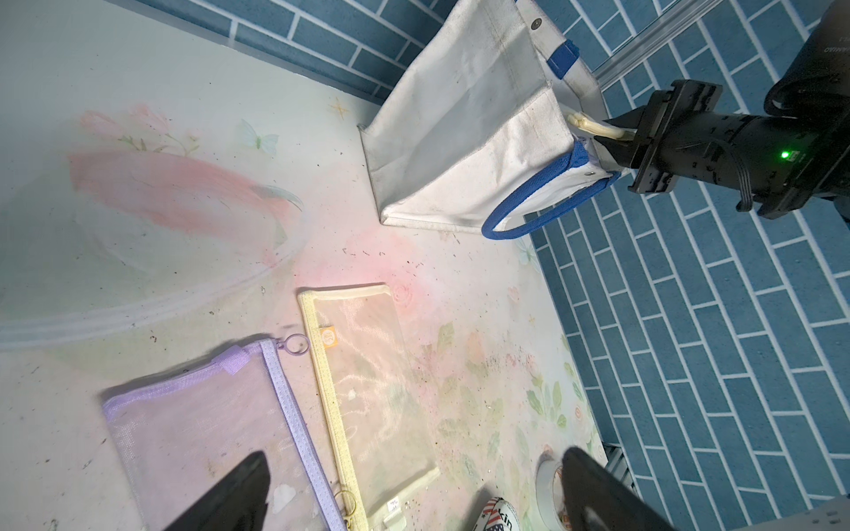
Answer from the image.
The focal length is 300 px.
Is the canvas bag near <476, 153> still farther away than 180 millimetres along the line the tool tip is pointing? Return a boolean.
True
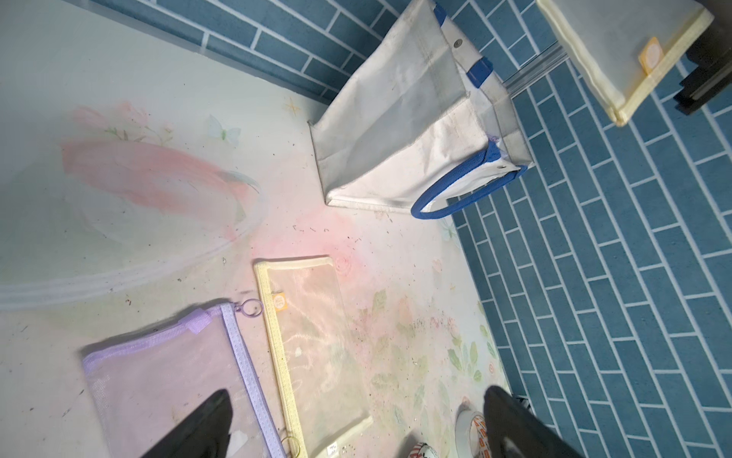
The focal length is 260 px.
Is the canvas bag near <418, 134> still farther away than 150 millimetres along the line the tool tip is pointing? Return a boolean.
True
